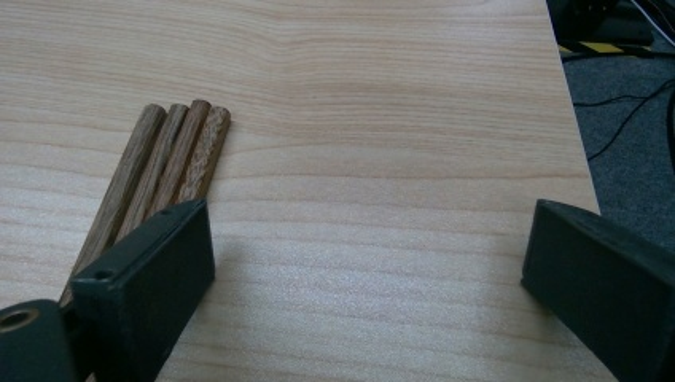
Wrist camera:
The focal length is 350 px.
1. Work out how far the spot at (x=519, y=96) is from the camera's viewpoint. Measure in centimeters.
Depth: 12.9 centimeters.
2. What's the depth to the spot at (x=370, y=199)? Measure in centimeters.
It's about 10.9 centimeters away.
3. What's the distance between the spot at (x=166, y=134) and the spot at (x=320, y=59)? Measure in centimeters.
My estimate is 6.5 centimeters.
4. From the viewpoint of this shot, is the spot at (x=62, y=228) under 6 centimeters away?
nope
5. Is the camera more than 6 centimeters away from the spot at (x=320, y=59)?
yep
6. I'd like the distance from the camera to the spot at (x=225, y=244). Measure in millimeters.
Approximately 103 millimeters.
